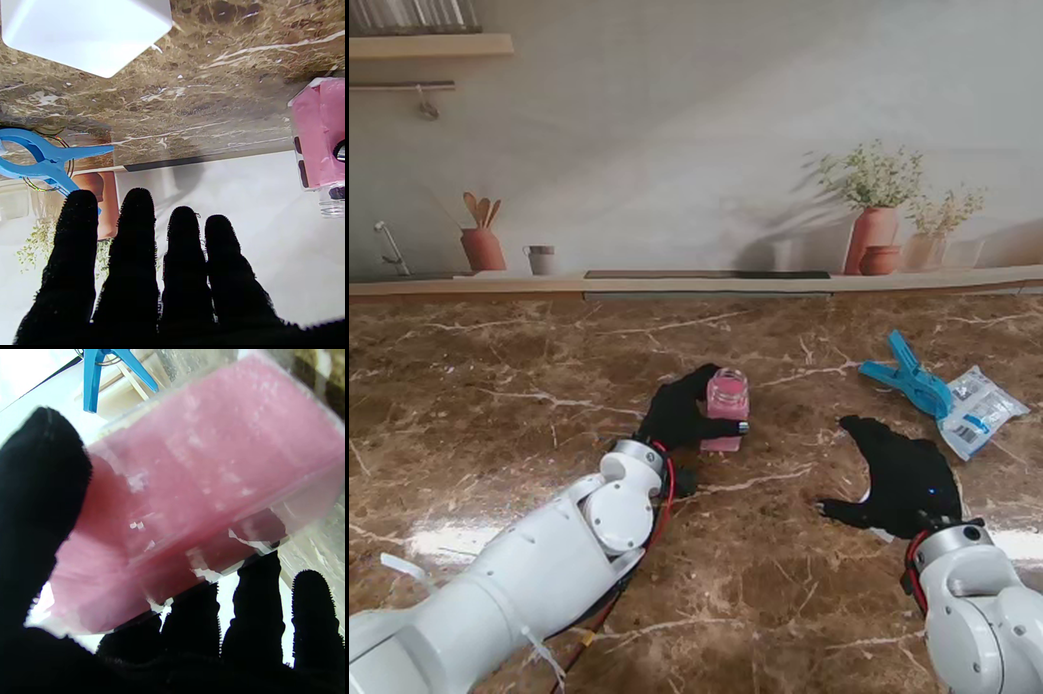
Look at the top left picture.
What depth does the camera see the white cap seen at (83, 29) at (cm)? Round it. 12
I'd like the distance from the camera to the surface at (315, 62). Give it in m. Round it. 0.23
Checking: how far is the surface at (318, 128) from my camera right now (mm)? 246
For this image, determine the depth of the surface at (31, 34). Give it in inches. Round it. 5
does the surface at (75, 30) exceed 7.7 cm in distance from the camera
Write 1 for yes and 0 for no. 1
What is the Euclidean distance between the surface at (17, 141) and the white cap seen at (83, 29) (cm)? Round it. 23
